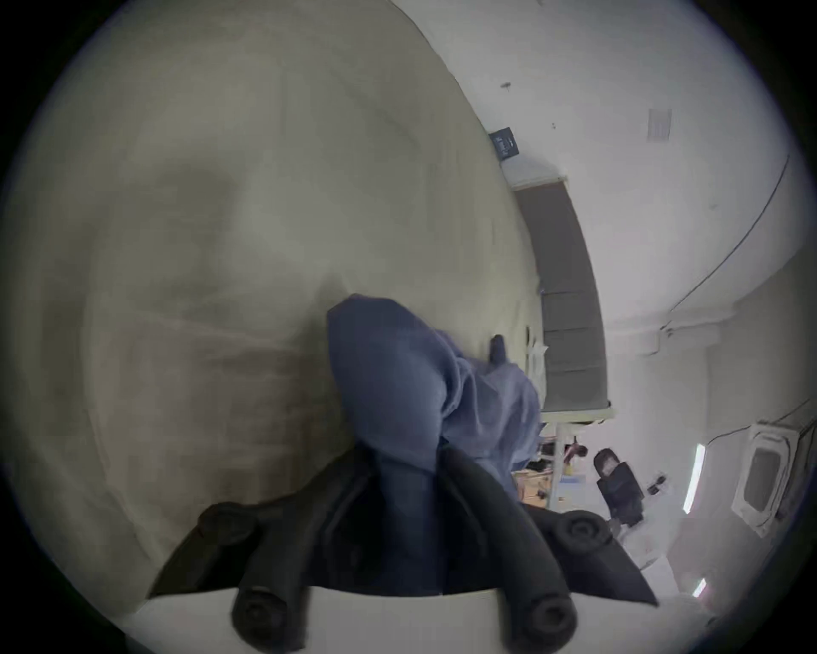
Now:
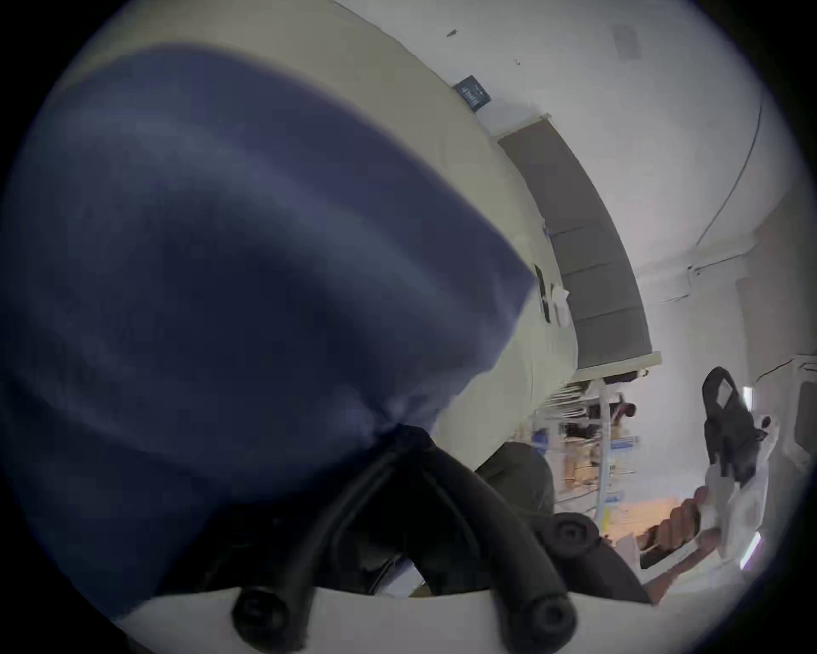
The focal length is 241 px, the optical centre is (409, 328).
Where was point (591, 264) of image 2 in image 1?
[570, 325]
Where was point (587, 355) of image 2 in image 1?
[552, 402]
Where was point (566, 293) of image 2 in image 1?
[545, 347]
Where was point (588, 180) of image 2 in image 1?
[585, 250]
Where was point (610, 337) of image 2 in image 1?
[575, 390]
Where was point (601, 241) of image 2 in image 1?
[584, 307]
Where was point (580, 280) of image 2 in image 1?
[558, 338]
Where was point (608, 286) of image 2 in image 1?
[581, 347]
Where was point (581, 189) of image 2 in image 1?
[577, 257]
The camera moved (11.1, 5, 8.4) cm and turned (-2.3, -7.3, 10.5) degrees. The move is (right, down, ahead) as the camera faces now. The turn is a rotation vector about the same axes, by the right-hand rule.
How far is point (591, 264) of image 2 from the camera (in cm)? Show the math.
Same point in image 1: (570, 325)
Lens distortion: too large to triangulate
Depth by eye ≈ 65.6 cm
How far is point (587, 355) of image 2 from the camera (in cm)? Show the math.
Same point in image 1: (552, 402)
Lens distortion: too large to triangulate
Depth by eye ≈ 65.4 cm
